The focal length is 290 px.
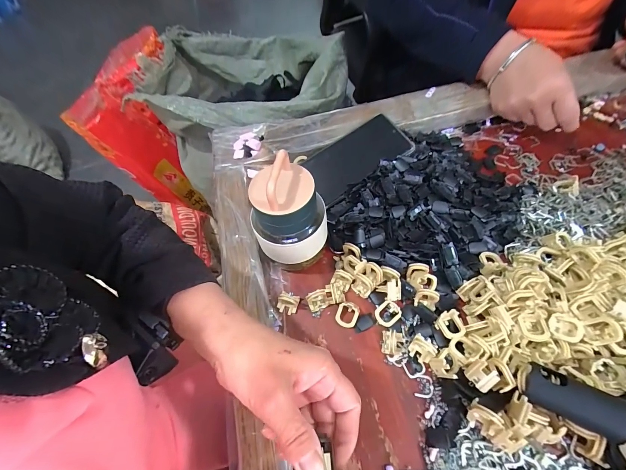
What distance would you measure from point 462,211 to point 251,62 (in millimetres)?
682

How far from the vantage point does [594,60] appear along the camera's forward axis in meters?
0.429

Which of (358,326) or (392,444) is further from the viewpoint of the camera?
(358,326)

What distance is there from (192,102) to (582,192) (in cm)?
57.7

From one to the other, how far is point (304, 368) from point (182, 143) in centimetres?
62.5

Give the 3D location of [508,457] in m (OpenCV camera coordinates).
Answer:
(0.156, 0.178, 0.232)

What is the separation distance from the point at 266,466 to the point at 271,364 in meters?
0.120

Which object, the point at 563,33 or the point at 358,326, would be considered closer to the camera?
the point at 358,326

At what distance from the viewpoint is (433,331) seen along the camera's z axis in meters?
0.286

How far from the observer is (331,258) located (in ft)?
1.119

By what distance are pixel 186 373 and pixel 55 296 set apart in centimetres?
19.2

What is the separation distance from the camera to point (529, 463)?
0.743 feet

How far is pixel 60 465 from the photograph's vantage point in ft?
0.391

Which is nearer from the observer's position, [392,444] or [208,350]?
[208,350]

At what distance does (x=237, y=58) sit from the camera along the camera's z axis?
747 mm

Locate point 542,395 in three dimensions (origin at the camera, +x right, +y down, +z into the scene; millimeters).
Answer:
(181, 127, 228)

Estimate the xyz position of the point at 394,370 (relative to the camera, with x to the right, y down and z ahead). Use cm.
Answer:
(7.7, 12.9, 27.5)

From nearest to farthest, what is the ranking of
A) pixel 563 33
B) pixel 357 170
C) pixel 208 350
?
pixel 208 350 < pixel 357 170 < pixel 563 33

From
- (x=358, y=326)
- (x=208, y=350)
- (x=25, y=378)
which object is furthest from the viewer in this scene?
(x=358, y=326)

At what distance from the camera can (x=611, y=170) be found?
36.0cm

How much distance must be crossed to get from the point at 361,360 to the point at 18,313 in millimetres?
252

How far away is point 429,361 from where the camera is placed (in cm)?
26.8

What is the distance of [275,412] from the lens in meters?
0.168
